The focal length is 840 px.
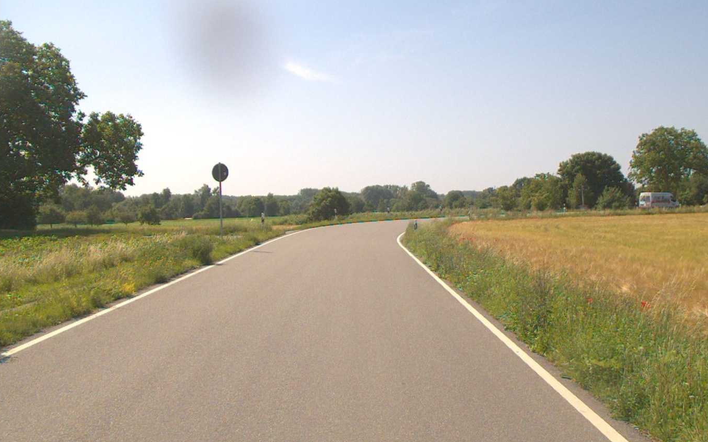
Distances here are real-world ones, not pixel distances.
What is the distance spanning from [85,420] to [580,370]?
13.9 ft

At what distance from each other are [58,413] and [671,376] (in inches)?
177

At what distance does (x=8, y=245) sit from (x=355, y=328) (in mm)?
41476

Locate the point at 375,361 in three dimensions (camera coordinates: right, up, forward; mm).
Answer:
(219, -1357, 8557)

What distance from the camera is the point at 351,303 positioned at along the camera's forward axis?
1358cm

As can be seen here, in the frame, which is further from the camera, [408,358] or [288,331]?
[288,331]

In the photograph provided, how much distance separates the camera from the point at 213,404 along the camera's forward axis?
21.8ft

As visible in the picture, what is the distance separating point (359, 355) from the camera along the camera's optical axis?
28.8ft

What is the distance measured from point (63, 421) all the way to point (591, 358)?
4421 mm

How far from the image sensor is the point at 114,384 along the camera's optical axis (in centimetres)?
738

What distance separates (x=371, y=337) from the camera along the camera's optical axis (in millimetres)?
10072

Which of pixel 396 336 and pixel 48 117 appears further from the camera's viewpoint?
pixel 48 117

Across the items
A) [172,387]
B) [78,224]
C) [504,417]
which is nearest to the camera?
[504,417]

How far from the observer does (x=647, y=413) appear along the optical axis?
6.19 m

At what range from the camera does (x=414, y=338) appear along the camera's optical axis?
32.8ft

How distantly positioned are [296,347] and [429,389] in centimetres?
250

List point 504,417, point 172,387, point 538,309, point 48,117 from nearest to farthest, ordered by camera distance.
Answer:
point 504,417
point 172,387
point 538,309
point 48,117

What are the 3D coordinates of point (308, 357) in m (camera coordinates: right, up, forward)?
(-0.47, -1.36, 8.81)

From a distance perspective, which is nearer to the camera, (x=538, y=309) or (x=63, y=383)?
(x=63, y=383)

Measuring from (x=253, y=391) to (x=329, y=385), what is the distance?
0.68 metres

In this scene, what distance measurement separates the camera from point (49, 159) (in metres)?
58.8

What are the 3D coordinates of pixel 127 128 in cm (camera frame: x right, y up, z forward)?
(-1700, 663, 6339)

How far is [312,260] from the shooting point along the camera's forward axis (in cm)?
2401
